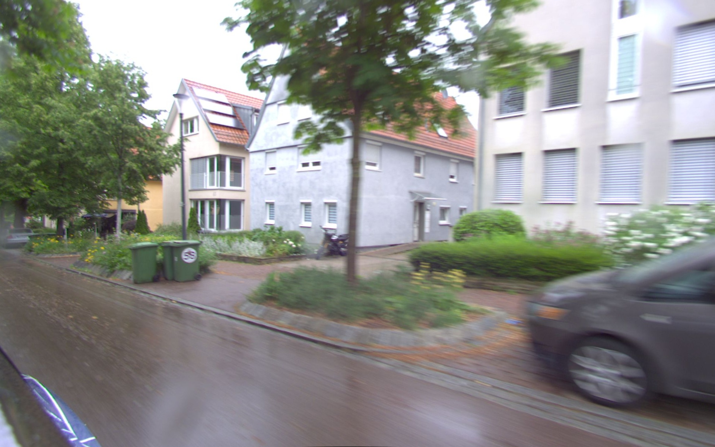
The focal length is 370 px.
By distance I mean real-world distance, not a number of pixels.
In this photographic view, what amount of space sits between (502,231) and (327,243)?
6824 millimetres

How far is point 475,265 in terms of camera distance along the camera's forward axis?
8.30 m

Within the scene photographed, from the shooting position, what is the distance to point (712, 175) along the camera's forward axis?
8.94m

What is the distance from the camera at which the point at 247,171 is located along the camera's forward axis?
2487 centimetres

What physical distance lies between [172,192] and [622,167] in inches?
1079

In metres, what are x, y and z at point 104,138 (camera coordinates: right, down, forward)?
(-9.18, -3.01, 13.77)

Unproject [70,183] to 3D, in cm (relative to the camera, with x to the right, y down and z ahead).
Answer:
(-1580, -210, 2090)

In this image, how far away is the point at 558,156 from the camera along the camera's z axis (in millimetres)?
11174

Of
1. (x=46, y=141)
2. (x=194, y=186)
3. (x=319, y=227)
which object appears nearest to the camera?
(x=319, y=227)

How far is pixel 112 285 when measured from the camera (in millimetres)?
10111

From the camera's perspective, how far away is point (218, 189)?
2378cm

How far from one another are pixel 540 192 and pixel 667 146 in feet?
10.2

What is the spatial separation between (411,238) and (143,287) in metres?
12.7

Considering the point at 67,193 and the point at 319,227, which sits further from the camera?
the point at 67,193

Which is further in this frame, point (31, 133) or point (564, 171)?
point (31, 133)

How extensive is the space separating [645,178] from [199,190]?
24065 millimetres

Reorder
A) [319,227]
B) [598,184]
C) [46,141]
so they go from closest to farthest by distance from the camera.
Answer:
[598,184] → [319,227] → [46,141]

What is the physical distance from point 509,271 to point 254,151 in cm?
1638

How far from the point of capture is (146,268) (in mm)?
9834

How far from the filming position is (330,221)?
1745cm

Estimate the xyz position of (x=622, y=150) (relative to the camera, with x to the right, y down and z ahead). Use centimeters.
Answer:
(738, -189, 1011)

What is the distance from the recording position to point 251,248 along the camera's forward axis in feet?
46.2

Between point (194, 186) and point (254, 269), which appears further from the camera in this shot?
point (194, 186)
